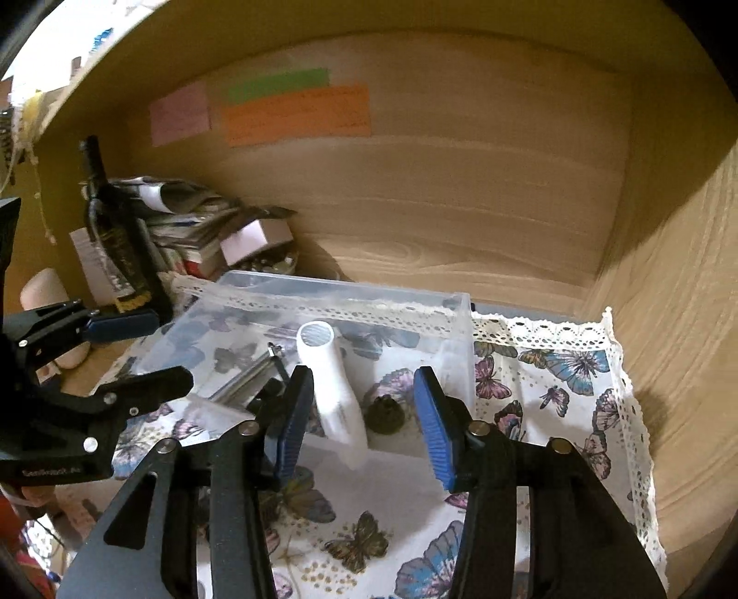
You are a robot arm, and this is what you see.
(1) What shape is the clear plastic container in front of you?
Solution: Rectangular, with an open top
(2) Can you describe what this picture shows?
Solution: Black gripper fingers with blue pads reach toward a clear plastic bin holding a white object and other small items, on a butterfly-patterned cloth with a dark bottle and a stack of papers behind.
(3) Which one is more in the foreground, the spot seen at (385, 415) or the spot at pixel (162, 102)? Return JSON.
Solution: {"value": "spot seen at (385, 415)"}
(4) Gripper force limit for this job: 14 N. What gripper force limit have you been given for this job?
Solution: 14 N
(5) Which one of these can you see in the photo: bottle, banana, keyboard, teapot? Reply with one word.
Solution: Bottle
